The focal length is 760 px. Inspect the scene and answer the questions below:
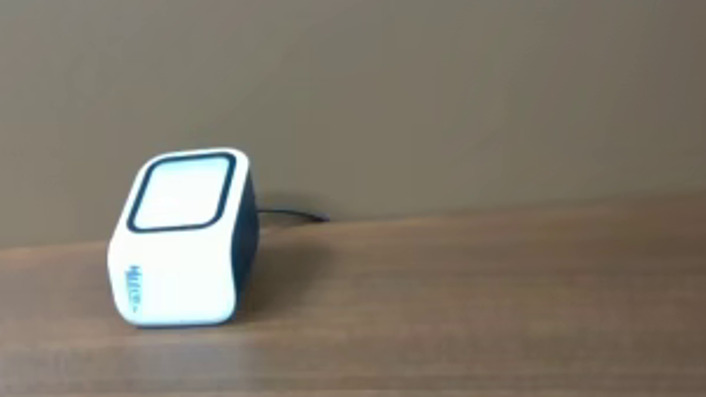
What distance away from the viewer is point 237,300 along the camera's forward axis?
1.657ft

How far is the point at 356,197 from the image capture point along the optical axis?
63.4cm

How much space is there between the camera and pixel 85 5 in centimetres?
58.9

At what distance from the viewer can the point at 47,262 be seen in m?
0.641

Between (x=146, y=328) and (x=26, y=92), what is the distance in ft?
0.809

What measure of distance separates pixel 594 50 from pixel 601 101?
1.54 inches

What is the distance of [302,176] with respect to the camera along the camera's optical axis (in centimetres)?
63.1

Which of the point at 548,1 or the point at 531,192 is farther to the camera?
the point at 531,192

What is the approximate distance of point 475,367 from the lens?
43.2cm

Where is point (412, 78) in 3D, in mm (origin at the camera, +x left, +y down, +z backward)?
(-44, -91, -590)

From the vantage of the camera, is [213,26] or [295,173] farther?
[295,173]

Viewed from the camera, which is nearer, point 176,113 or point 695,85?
point 695,85

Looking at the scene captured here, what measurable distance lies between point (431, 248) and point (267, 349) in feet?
0.524

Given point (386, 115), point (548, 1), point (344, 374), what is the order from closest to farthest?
point (344, 374), point (548, 1), point (386, 115)

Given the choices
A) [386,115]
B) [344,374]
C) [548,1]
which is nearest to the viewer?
[344,374]

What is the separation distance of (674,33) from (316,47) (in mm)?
254

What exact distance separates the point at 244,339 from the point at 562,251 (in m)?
0.232

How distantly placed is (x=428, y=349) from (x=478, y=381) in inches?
1.69

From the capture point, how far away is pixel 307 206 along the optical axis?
64.1 cm

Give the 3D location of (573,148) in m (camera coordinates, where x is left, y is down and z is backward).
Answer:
(-0.167, -0.037, -0.600)

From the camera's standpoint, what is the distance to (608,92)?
1.907 feet

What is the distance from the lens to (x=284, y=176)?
0.632m

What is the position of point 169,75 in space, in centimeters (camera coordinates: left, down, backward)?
(14.8, -9.8, -60.6)
